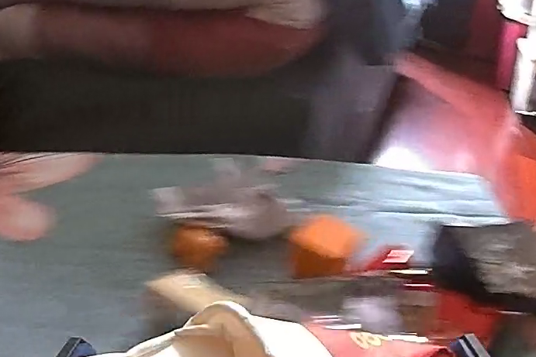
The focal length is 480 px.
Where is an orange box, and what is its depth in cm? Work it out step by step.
Location: (321, 247)
Edges: (290, 248), (361, 242)
Span in the image = sqrt((361 - 290)^2 + (248 - 242)^2) = 71 px
True span: about 4.8 cm
Depth = focal length * true span / span in the image = 480 * 4.8 / 71 = 32.5 cm
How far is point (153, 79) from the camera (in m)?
0.60
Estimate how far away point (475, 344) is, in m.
0.10
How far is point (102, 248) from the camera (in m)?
0.33
